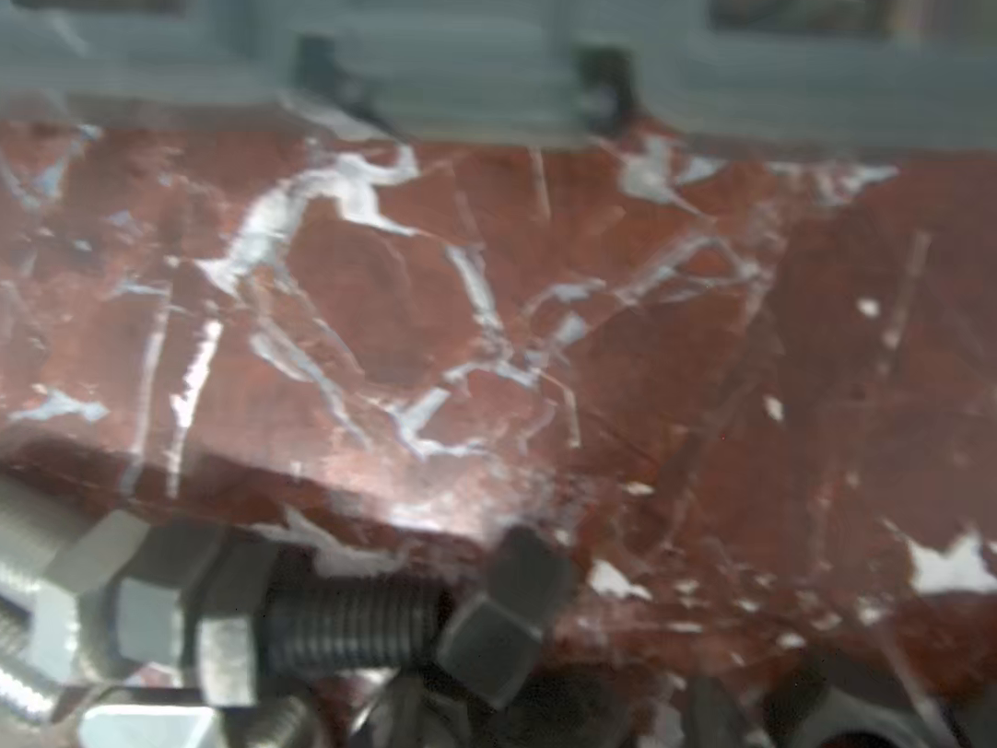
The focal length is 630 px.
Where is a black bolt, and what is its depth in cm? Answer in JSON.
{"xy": [340, 624], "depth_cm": 9.6}
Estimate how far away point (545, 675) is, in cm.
10.2
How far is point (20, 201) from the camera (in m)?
0.114
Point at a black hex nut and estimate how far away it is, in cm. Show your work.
Position in the image: (493, 635)
Edges: (469, 593), (545, 638)
Size in the image = √((545 - 469)² + (638 - 593)²) = 88 px
Physical size ≈ 1.1 cm
Distance from the camera = focal length × physical size / size in the image = 630 × 1.1 / 88 = 7.9 cm
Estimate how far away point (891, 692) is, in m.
0.088
